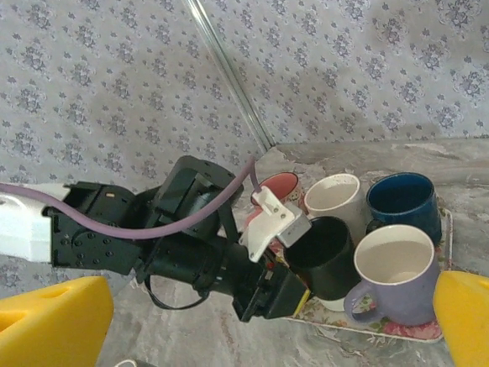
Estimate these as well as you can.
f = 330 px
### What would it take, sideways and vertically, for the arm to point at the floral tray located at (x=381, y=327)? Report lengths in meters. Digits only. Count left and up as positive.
-0.133, -0.269

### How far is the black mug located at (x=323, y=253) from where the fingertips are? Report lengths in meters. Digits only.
0.372

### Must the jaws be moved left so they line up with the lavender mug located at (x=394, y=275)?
no

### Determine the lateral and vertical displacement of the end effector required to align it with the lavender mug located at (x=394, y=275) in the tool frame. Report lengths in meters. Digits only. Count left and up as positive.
-0.162, -0.238

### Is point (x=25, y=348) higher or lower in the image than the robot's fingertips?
lower

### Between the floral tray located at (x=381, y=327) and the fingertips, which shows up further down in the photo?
the floral tray located at (x=381, y=327)

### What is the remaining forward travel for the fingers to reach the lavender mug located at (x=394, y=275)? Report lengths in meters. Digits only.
0.254

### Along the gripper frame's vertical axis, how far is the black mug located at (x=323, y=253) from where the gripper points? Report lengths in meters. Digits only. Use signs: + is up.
-0.227

